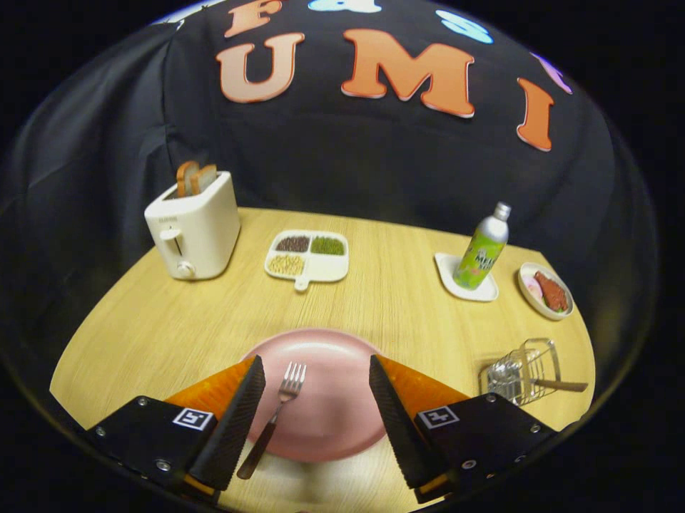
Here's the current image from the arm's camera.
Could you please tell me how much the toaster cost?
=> I'm sorry, but I can't tell the toaster's price from a photo.
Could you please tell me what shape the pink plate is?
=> It's round.
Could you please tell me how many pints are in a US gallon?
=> Eight pints
Estimate the true distance between point (207,271) and the plate @ (326,356). Report lengths in centimeters. Roughly is fine.
=> 27 cm
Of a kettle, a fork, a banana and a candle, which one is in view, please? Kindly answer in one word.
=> Fork
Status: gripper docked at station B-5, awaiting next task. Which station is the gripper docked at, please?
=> Station B-5
